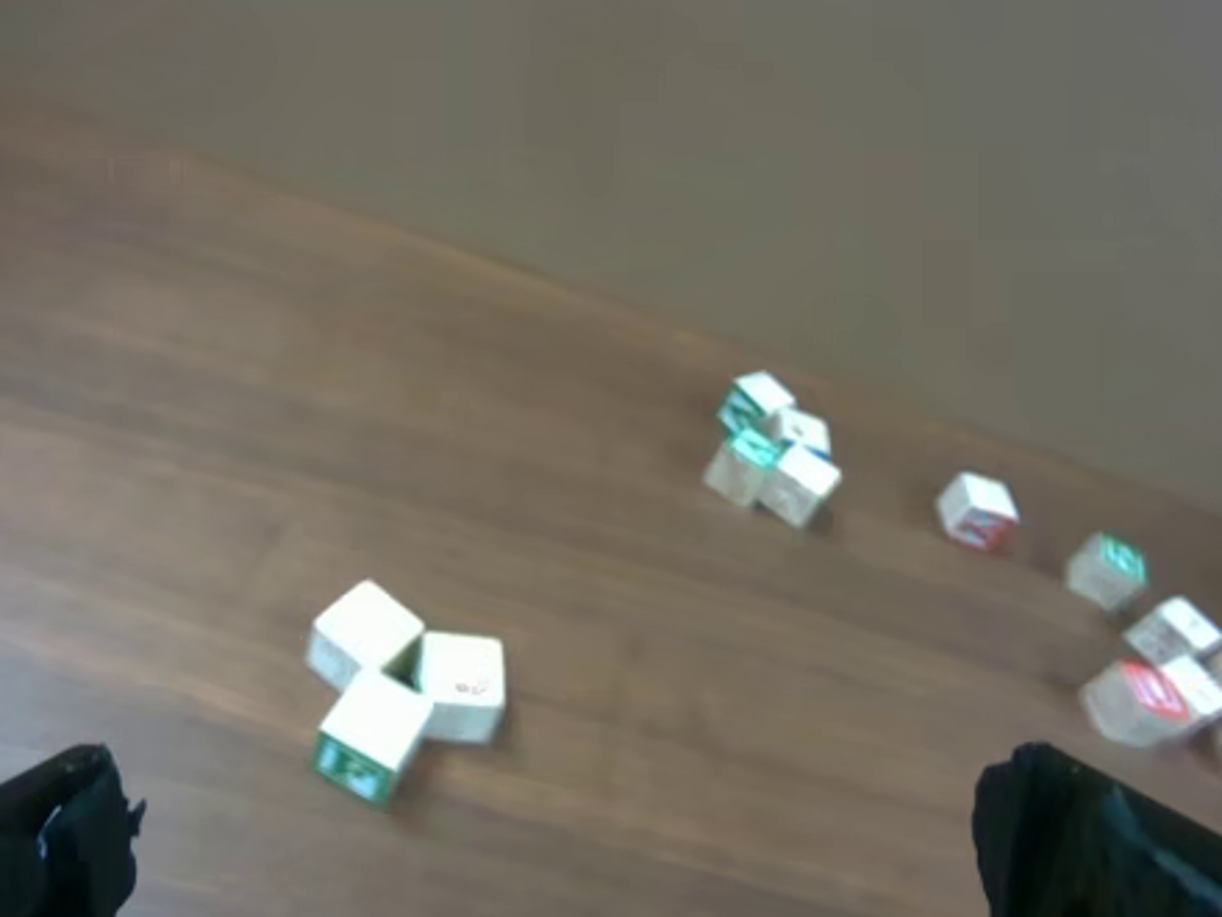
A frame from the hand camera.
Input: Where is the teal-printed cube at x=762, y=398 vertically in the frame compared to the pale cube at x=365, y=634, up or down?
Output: up
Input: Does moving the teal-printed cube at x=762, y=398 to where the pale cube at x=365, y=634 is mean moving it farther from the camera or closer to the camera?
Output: closer
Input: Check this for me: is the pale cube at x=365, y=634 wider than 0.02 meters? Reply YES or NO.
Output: YES
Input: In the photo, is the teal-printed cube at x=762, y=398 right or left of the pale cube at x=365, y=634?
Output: right
